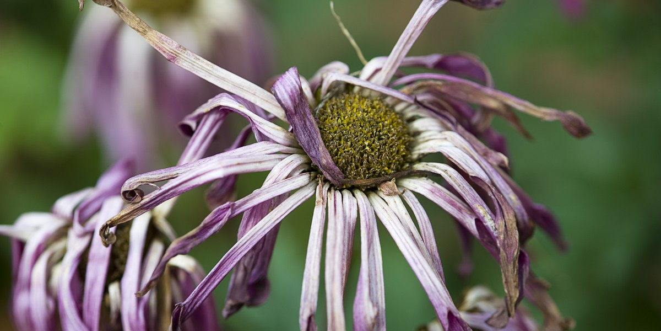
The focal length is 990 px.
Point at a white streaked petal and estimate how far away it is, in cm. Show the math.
Pixel: (238, 254)
Edges: (172, 327), (313, 181)
Size in pixels = sqrt((313 - 172)^2 + (327 - 181)^2) = 203 px
True size: about 2.9 cm
Distance = focal length * true size / size in pixels = 990 * 2.9 / 203 = 14.1 cm
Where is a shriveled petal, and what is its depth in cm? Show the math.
Pixel: (494, 99)
Edges: (397, 79), (591, 131)
Size in pixels = sqrt((591 - 397)^2 + (131 - 79)^2) = 201 px
True size: about 3.3 cm
Distance = focal length * true size / size in pixels = 990 * 3.3 / 201 = 16.3 cm
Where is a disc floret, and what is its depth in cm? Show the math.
Pixel: (364, 135)
Edges: (321, 103), (406, 169)
Size in pixels = sqrt((406 - 321)^2 + (169 - 103)^2) = 108 px
True size: about 1.7 cm
Distance = focal length * true size / size in pixels = 990 * 1.7 / 108 = 15.6 cm
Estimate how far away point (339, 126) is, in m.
0.157
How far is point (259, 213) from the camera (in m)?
0.145
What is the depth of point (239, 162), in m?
0.144
